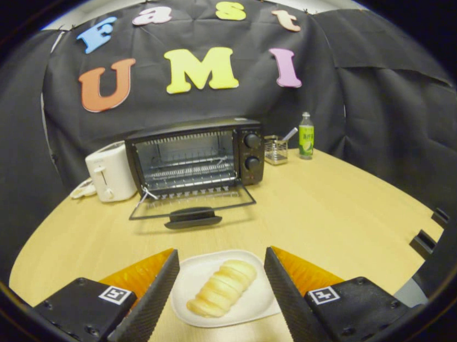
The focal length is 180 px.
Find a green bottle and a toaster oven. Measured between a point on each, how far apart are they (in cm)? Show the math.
Green bottle: pixel (305, 125), depth ≈ 57.6 cm
Toaster oven: pixel (176, 151), depth ≈ 58.1 cm
Gap across the image ≈ 47.5 cm
Depth gap = 58.1 - 57.6 = 0.5 cm
Straight-line distance = √(gap across the image² + depth gap²) = √(47.5² + 0.5²) = 47.5 cm
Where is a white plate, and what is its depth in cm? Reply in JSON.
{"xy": [254, 307], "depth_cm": 16.9}
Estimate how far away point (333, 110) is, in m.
0.84
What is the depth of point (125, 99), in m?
0.62
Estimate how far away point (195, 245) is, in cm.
28.3
